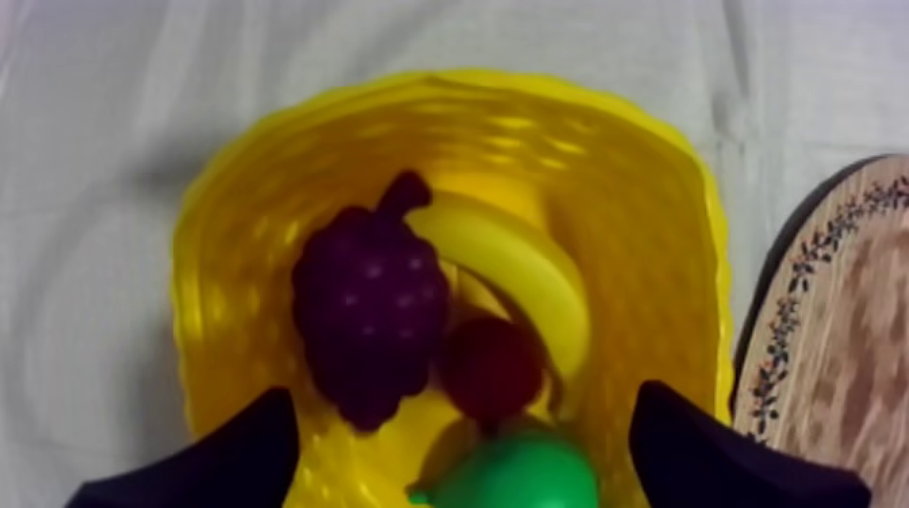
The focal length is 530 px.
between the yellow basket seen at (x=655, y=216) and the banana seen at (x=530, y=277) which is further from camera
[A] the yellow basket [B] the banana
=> B
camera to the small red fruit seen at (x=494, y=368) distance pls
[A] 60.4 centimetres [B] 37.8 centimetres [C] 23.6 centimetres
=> C
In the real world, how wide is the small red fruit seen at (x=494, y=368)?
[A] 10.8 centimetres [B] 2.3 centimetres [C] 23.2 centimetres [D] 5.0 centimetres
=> D
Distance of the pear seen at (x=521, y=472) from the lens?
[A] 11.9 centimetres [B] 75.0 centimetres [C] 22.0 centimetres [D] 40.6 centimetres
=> C
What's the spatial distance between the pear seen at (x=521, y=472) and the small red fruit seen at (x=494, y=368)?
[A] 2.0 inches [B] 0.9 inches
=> A
